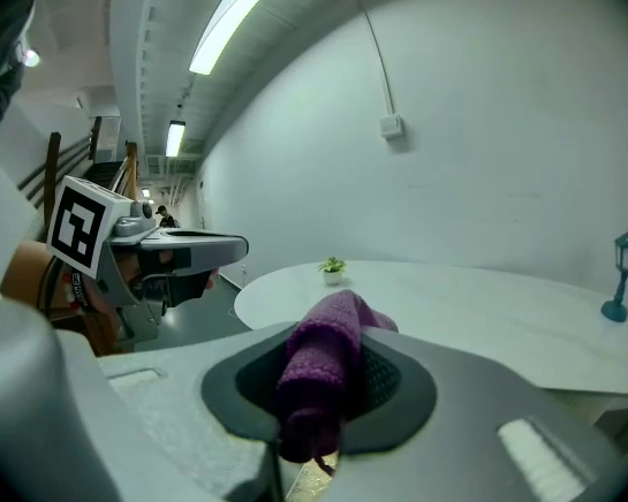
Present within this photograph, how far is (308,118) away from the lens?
882mm

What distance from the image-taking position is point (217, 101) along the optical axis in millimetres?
1603

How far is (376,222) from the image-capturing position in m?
0.76

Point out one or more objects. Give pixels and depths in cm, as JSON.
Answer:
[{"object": "cloth", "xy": [323, 375], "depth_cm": 6.3}]

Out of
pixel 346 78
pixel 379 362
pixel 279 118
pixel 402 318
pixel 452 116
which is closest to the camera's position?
pixel 379 362

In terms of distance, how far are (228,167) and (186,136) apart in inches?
60.47

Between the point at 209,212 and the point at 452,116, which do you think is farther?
the point at 209,212

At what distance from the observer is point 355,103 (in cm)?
66.4

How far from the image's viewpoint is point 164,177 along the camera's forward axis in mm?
3194

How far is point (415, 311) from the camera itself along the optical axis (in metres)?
0.35

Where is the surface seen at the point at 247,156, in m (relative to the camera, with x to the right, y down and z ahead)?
(-0.648, -0.898, 1.465)

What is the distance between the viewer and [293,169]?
41.75 inches

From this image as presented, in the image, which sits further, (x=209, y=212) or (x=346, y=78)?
(x=209, y=212)

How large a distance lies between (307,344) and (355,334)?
2.4 centimetres

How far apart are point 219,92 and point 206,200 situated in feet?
5.94

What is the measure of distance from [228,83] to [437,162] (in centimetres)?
225.0

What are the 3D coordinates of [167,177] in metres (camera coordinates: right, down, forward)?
(-3.544, -1.680, 3.266)

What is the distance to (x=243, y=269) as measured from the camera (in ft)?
6.56
